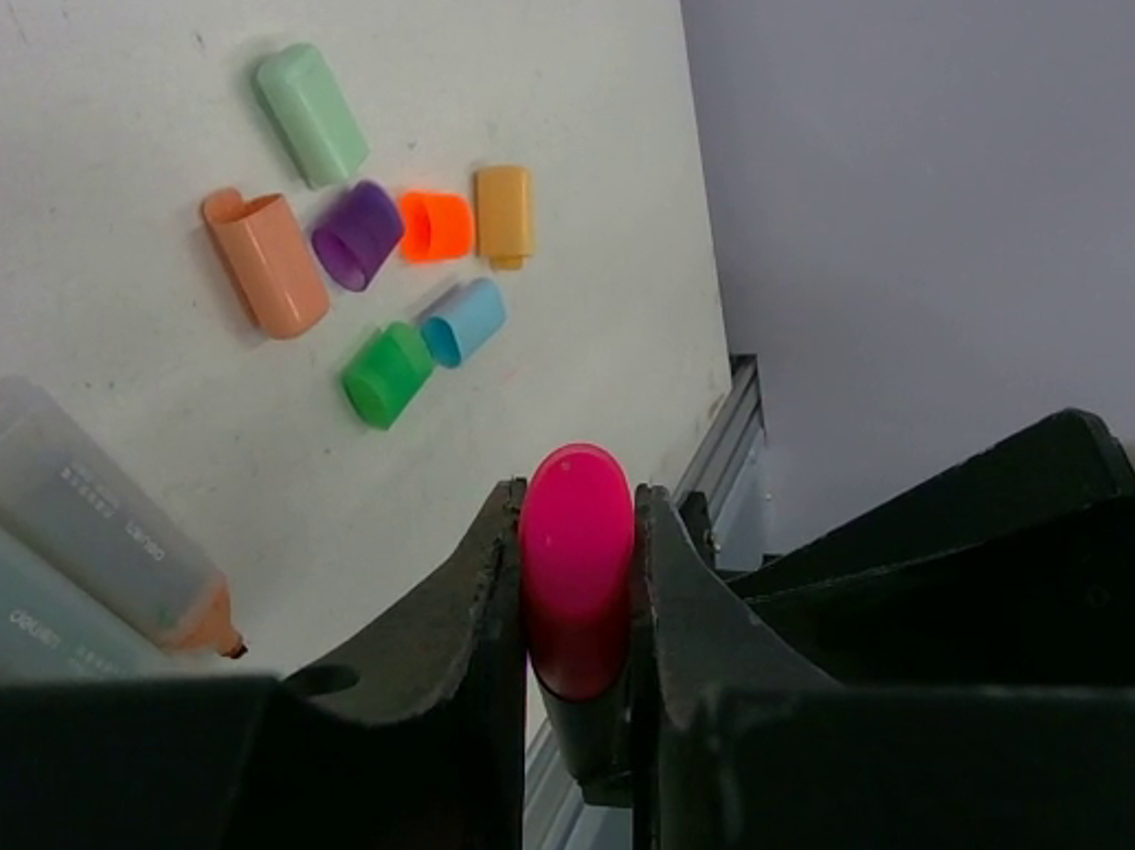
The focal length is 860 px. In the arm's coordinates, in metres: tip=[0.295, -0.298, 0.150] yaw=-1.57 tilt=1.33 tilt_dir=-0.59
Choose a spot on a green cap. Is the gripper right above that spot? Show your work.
Green cap: at (394, 365)
Going straight down, the gripper lands at: (97, 471)
Error right in the picture ≈ 0.108 m
Error up in the picture ≈ 0.032 m
Picture right, in the arm's axes = (cos(yaw), sin(yaw)) = (cos(-1.57), sin(-1.57)) = (0.001, -1.000)
Picture up, in the arm's axes = (-sin(yaw), cos(yaw)) = (1.000, 0.001)
Move = error right × picture right + error up × picture up = 0.108 × (0.001, -1.000) + 0.032 × (1.000, 0.001) = (0.032, -0.108) m
New position = tip + move = (0.295, -0.298) + (0.032, -0.108) = (0.327, -0.406) m
Length of the move = √(0.032² + (-0.108)²) = 0.113 m
Lined up (within 0.02 m)? 0.113 ≥ 0.02, so no
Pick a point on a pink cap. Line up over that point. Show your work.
Pink cap: at (578, 508)
Going straight down, the gripper lands at: (97, 471)
Error right in the picture ≈ -0.030 m (as if seen from straight overhead; perspective puts the point's pixel right of the landing spot)
Error up in the picture ≈ -0.001 m
Picture right, in the arm's axes = (cos(yaw), sin(yaw)) = (cos(-1.57), sin(-1.57)) = (0.001, -1.000)
Picture up, in the arm's axes = (-sin(yaw), cos(yaw)) = (1.000, 0.001)
Move = error right × picture right + error up × picture up = -0.030 × (0.001, -1.000) + (-0.001) × (1.000, 0.001) = (-0.001, 0.030) m
New position = tip + move = (0.295, -0.298) + (-0.001, 0.030) = (0.294, -0.268) m
Length of the move = √((-0.001)² + 0.030²) = 0.030 m
Lined up before moving (within 0.02 m)? 0.030 ≥ 0.02, so no
